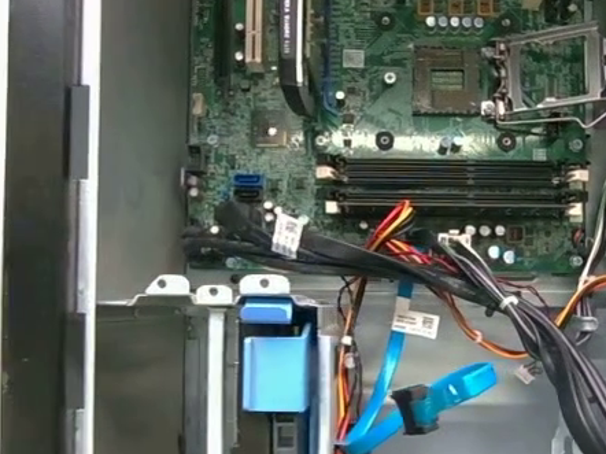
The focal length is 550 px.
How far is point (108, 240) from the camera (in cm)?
22.6
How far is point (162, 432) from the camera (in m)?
0.30
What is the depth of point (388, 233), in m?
0.27
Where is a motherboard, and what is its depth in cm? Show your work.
Pixel: (357, 80)
Endpoints: (190, 103), (582, 116)
Size in the image = √((582 − 190)² + (116 − 103)²) = 392 px
Physical size ≈ 23.6 cm
Depth = focal length × physical size ÷ size in the image = 550 × 23.6 ÷ 392 = 33.1 cm
